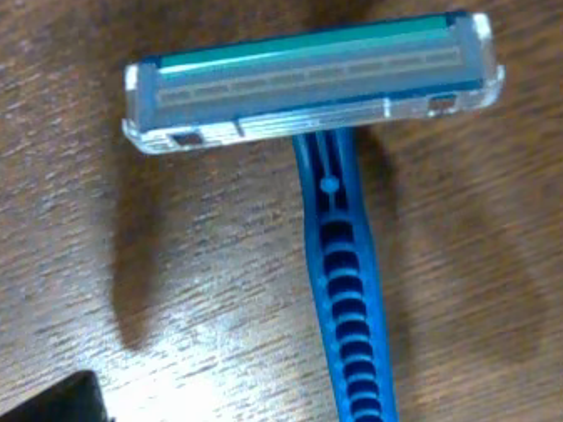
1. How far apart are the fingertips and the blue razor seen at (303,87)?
5.8 cm
